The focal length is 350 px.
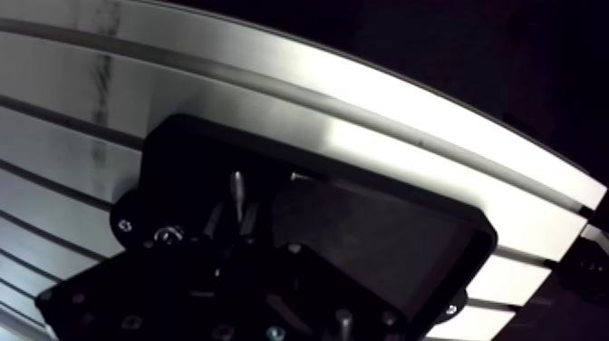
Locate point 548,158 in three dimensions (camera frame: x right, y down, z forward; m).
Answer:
(0.151, -0.013, 0.172)

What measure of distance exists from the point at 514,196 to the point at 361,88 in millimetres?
118

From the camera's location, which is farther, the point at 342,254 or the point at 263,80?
the point at 342,254

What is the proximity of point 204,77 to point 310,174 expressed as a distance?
0.225 ft

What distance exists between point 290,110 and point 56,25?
0.453ft

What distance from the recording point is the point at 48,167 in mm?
180

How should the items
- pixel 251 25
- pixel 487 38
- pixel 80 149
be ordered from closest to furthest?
1. pixel 251 25
2. pixel 80 149
3. pixel 487 38

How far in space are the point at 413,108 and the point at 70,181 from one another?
206 millimetres

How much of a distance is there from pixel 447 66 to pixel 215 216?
3.584 feet

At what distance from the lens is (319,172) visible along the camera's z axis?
160mm

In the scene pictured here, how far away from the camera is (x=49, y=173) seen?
0.597 ft

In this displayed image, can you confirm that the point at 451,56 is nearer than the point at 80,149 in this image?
No

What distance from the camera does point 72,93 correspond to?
0.158 m

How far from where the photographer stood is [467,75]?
1.041 m

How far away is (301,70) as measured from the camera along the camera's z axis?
0.508 feet

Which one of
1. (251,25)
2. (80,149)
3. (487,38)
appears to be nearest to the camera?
(251,25)

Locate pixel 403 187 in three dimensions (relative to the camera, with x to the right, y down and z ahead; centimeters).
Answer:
(5.4, 0.4, 17.6)

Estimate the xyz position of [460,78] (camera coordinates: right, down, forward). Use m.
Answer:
(0.539, -0.342, 1.048)

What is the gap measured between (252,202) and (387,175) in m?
0.072

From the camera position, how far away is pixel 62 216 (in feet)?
0.651

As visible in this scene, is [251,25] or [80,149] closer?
[251,25]

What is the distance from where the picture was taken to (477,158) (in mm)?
177

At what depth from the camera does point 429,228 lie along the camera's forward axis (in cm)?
19.1
